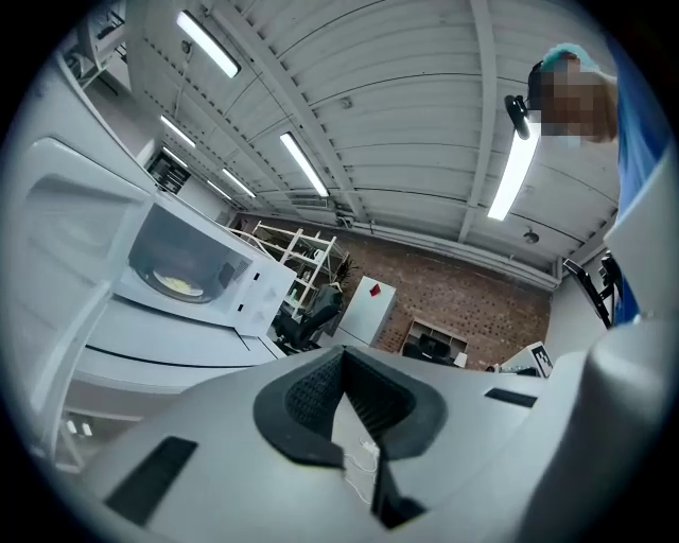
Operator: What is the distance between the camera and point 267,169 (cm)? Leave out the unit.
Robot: 301.3
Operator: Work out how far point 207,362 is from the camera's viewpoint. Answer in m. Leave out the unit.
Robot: 0.239
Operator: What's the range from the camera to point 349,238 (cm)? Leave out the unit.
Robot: 336.1
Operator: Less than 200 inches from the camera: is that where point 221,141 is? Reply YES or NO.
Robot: YES.
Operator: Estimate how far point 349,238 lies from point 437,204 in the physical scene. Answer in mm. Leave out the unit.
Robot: 1828
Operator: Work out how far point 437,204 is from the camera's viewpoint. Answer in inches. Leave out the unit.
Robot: 79.6
